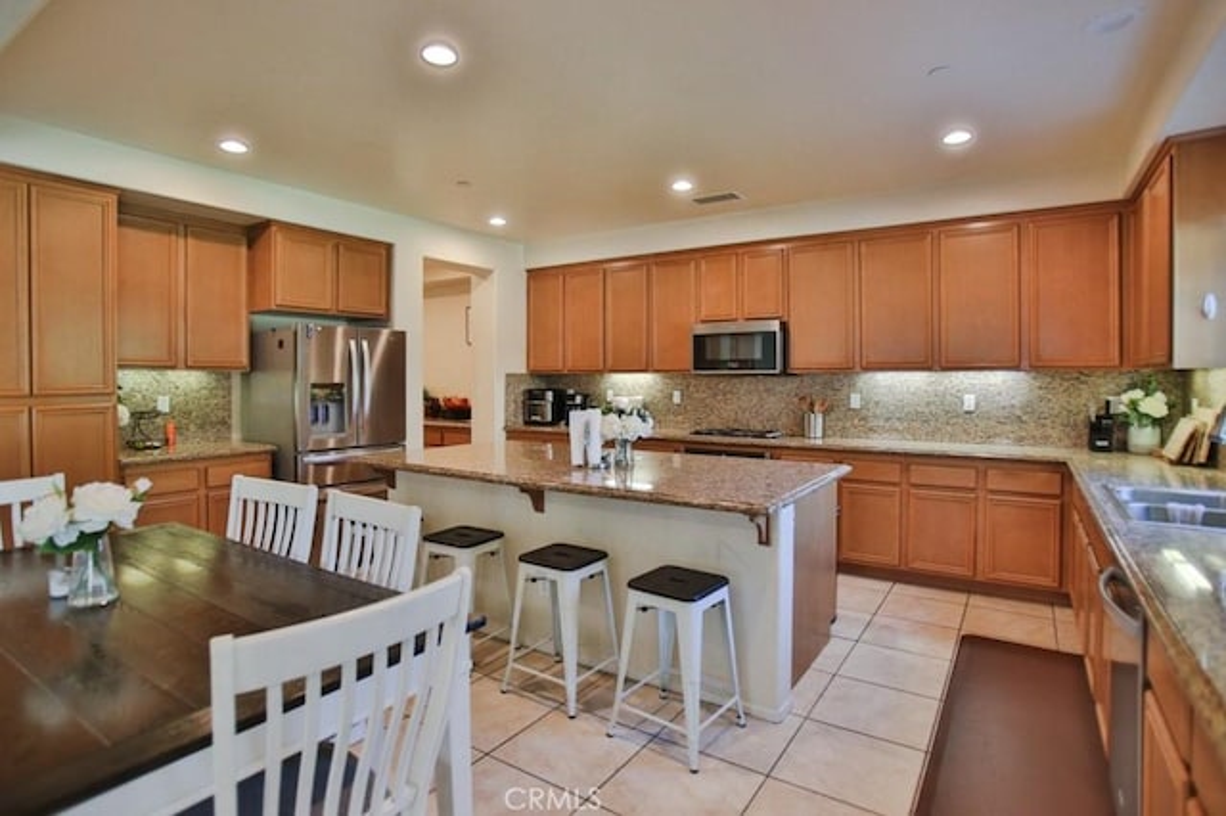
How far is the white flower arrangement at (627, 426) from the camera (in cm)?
314.8
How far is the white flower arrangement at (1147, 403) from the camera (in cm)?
376.2
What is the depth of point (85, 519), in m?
1.597
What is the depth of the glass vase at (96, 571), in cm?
167.4
